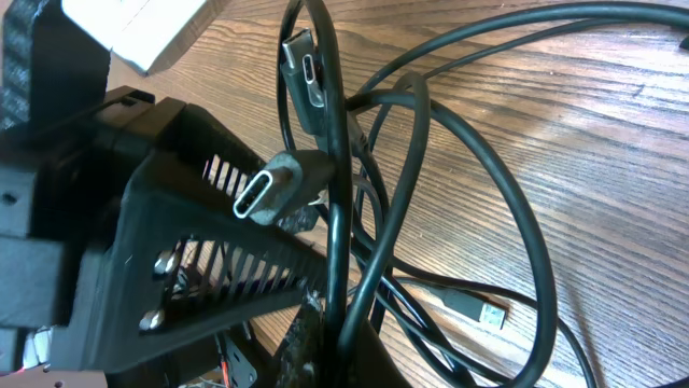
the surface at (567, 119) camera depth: 0.173 metres.
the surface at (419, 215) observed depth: 0.243 metres.
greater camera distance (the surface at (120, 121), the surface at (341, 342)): The surface at (120, 121).
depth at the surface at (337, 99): 0.086 metres.
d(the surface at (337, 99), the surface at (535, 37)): 0.149 metres.
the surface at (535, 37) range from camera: 0.179 metres.
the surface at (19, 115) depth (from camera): 0.087 metres.
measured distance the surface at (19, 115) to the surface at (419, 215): 0.209 metres.
